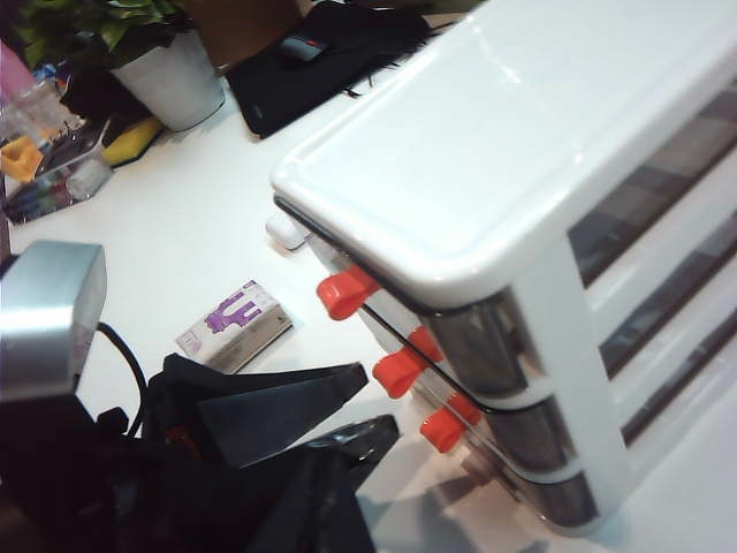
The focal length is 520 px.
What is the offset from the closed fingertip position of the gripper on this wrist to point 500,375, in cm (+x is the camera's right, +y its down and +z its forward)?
(4.6, -0.7, 6.0)

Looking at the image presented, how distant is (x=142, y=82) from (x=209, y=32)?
0.231 m

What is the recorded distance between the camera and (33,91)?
1.148 metres

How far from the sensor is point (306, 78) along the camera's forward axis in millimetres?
758

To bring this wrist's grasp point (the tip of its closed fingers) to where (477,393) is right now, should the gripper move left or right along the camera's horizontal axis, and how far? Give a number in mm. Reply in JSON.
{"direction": "right", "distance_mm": 41}

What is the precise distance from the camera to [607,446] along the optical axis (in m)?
0.196

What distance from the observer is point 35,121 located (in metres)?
1.163

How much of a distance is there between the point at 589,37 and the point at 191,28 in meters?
0.811

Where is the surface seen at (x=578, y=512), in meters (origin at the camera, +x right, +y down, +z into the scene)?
(0.082, 0.095, 0.211)

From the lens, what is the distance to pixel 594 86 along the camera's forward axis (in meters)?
0.165

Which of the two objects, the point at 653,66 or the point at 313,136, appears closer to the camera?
the point at 653,66

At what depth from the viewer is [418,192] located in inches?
6.55

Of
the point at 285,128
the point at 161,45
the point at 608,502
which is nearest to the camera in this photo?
the point at 608,502

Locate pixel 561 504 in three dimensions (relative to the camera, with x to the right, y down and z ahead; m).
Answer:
(0.073, 0.090, 0.207)

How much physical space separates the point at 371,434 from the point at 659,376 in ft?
0.362

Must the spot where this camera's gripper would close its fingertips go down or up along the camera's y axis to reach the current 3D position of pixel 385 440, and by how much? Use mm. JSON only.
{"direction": "down", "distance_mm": 25}

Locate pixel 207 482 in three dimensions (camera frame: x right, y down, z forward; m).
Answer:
(-0.054, 0.067, 0.169)

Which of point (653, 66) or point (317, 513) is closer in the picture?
point (317, 513)

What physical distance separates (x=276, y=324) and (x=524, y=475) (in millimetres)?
237

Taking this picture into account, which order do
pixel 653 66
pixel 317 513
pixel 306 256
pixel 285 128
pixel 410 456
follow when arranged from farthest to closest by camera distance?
pixel 285 128
pixel 306 256
pixel 410 456
pixel 653 66
pixel 317 513

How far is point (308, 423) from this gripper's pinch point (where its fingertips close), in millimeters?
139

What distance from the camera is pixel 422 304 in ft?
0.466

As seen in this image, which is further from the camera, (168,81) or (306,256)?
(168,81)

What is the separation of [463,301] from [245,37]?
41.24 inches

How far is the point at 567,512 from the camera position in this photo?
0.211 m

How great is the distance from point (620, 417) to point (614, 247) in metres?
0.067

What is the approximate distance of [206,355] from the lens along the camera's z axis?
0.371m
